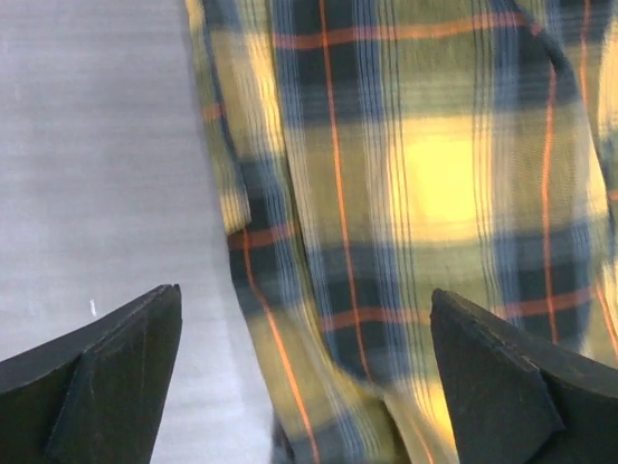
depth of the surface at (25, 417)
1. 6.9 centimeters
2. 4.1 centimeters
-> 1. 6.9 centimeters
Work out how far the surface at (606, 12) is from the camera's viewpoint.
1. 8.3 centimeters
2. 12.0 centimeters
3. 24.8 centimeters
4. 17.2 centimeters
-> 3. 24.8 centimeters
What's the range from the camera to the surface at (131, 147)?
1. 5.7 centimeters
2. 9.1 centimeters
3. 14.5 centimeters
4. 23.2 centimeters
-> 4. 23.2 centimeters
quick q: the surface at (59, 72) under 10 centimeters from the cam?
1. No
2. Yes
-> 1. No
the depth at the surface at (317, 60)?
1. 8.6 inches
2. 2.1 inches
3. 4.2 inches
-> 1. 8.6 inches
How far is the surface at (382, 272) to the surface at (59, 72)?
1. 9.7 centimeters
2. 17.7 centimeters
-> 2. 17.7 centimeters
